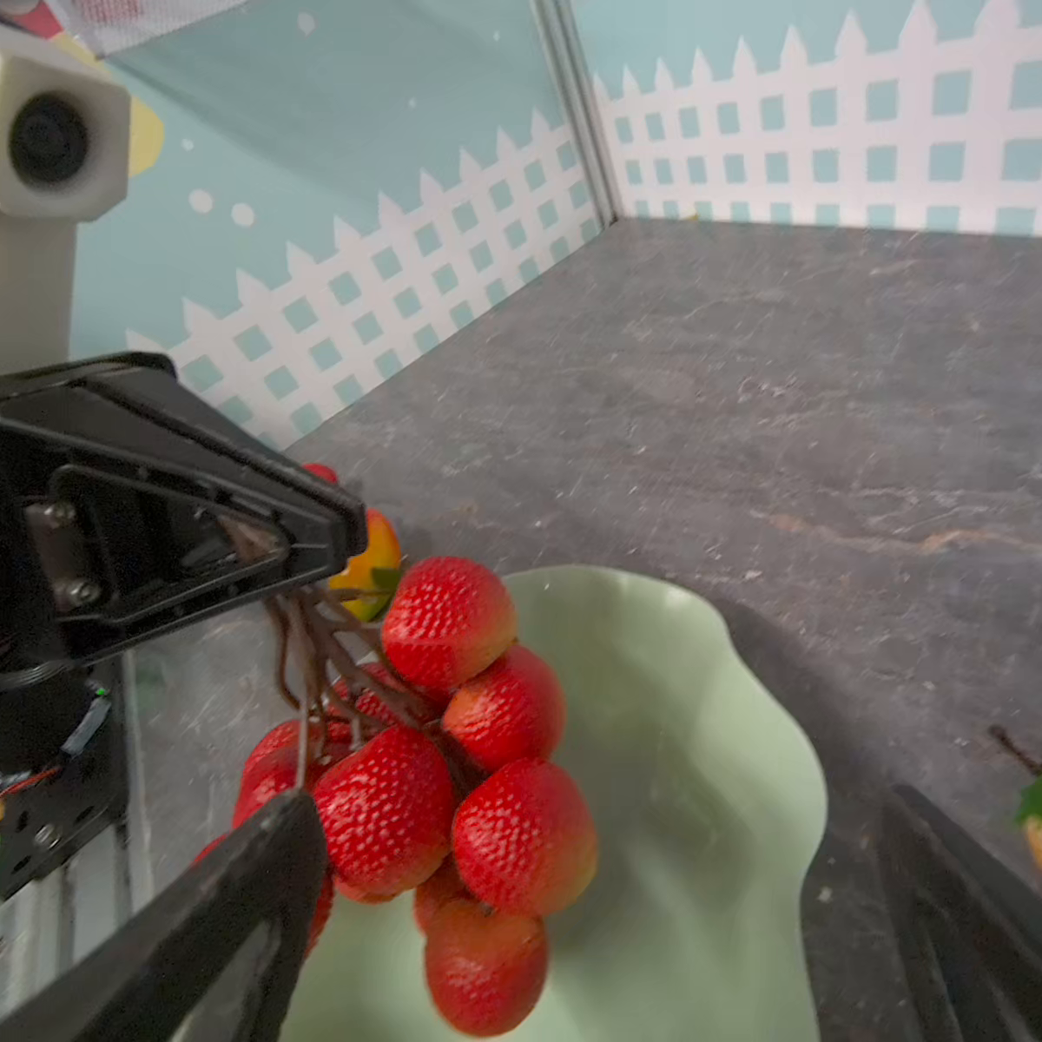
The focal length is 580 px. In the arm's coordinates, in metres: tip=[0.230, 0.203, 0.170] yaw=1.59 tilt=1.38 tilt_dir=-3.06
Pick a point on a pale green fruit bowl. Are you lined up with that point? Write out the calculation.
Pale green fruit bowl: at (689, 757)
Where the gripper would land if lowered straight down: (718, 1020)
Error right in the image ≈ 0.000 m
Error up in the image ≈ 0.081 m
Image right, in the arm's axes = (cos(yaw), sin(yaw)) = (cos(1.59), sin(1.59)) = (-0.019, 1.000)
Image up, in the arm's axes = (-sin(yaw), cos(yaw)) = (-1.000, -0.019)
Move = error right × image right + error up × image up = 0.000 × (-0.019, 1.000) + 0.081 × (-1.000, -0.019) = (-0.081, -0.002) m
New position = tip + move = (0.230, 0.203) + (-0.081, -0.002) = (0.149, 0.201) m
Distance to move = √((-0.081)² + (-0.002)²) = 0.081 m
Lined up (within 0.02 m)? 0.081 ≥ 0.02, so no
